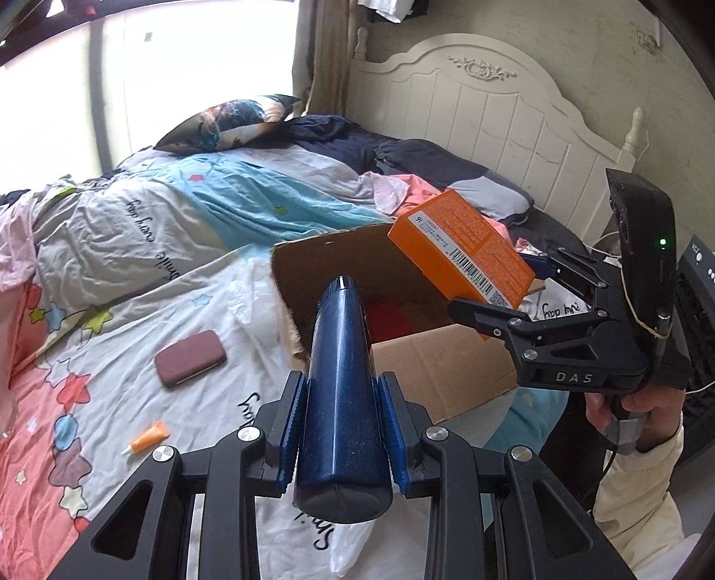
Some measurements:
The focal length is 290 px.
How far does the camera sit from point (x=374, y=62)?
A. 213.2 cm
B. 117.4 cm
B
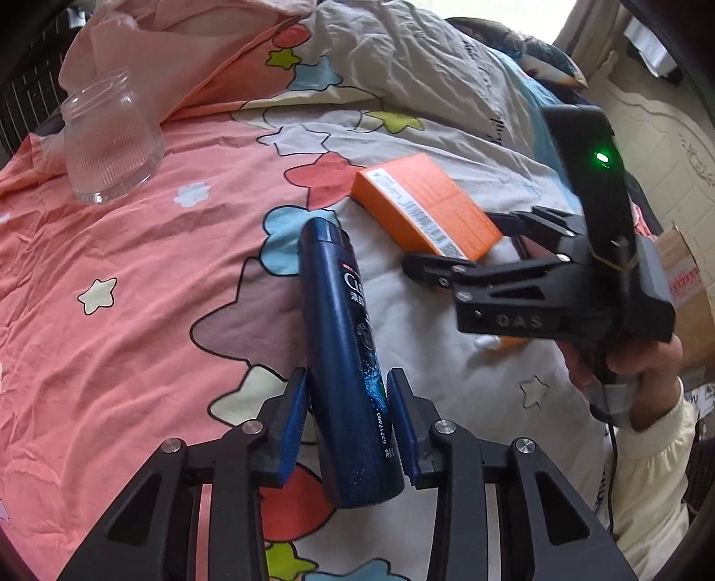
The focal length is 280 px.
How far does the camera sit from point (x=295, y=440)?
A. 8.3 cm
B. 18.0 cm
A
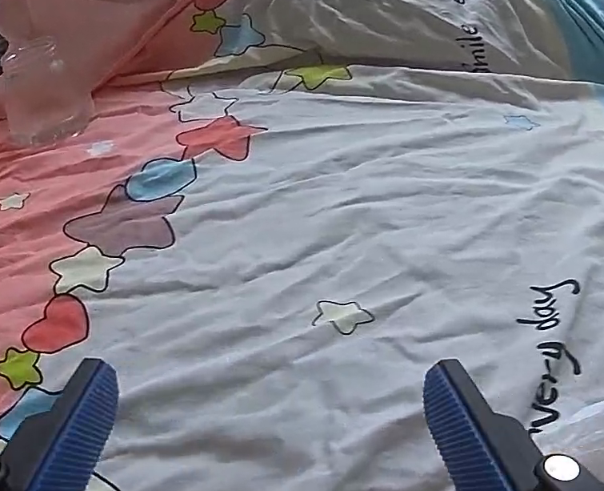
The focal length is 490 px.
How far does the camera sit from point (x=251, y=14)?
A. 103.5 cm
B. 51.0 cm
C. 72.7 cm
B
